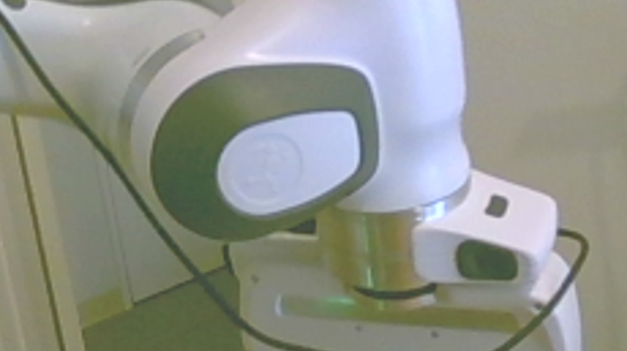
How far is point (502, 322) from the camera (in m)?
0.588
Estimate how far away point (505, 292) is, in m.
0.564
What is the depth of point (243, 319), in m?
0.644
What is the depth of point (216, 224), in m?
0.495
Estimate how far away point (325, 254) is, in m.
0.587
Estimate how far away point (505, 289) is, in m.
0.564
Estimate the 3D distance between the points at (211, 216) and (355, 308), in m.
0.151
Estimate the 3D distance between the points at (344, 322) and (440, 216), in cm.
10.2
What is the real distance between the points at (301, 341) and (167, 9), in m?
0.207
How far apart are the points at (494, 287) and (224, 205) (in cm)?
16.0
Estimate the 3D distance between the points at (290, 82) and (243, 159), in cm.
4.0
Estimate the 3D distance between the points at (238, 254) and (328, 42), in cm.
18.4
